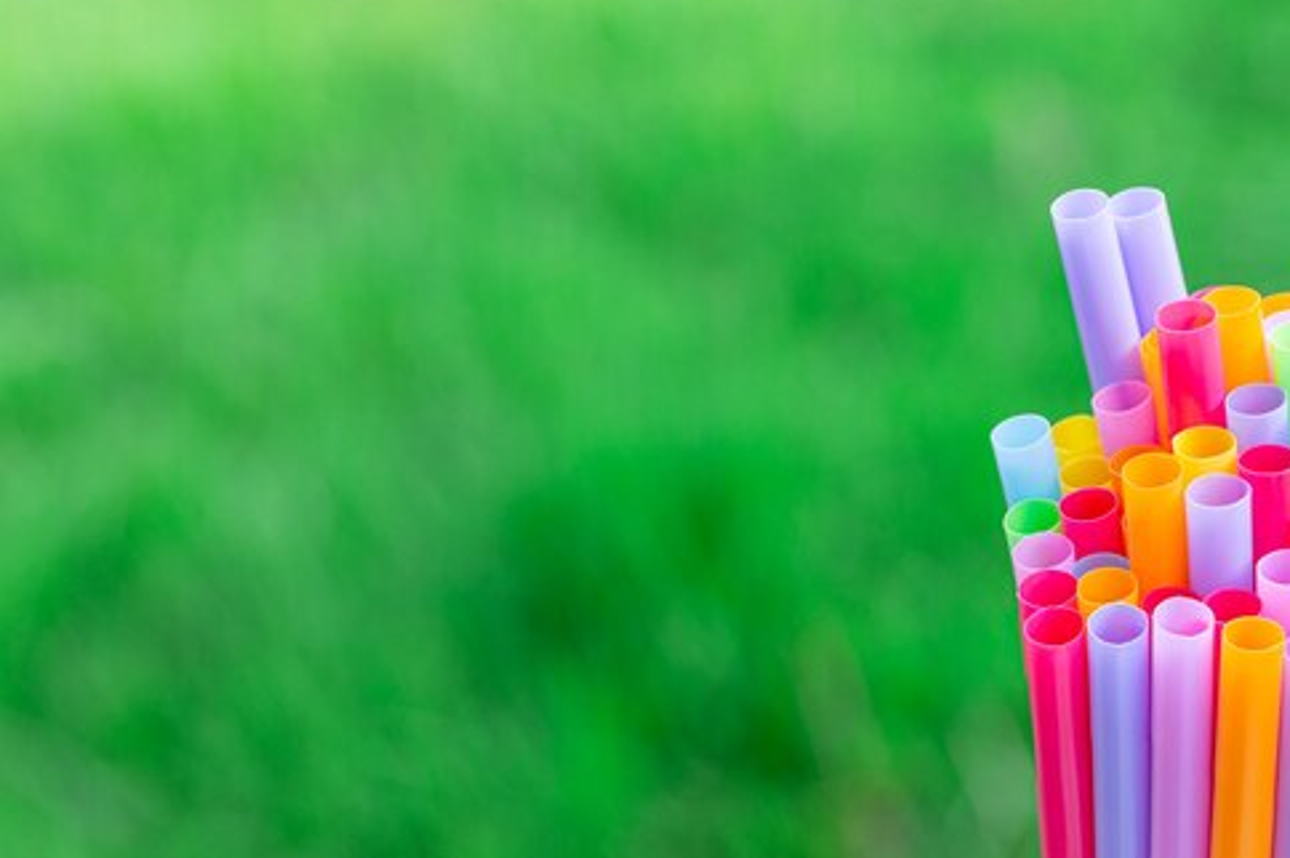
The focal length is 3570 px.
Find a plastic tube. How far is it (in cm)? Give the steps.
Location: (1096, 286)
Edges: (1078, 190), (1118, 379)
Size in the image = sqrt((1118 - 1078)^2 + (379 - 190)^2) = 193 px
Real size ≈ 2.2 cm
Distance from the camera = focal length * real size / size in the image = 3570 * 2.2 / 193 = 40.7 cm
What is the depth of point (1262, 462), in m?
0.40
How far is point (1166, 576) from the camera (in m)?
0.39
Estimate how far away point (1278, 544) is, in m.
0.40
